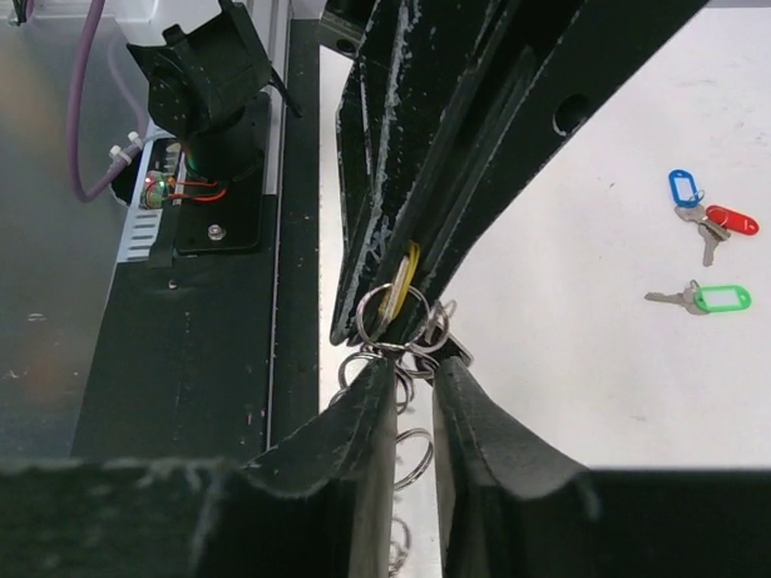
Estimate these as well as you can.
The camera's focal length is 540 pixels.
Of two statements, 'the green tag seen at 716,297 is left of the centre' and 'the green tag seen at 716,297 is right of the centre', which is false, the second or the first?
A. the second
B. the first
B

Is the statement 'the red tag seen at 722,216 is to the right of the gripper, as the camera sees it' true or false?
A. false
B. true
B

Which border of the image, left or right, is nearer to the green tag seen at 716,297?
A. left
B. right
B

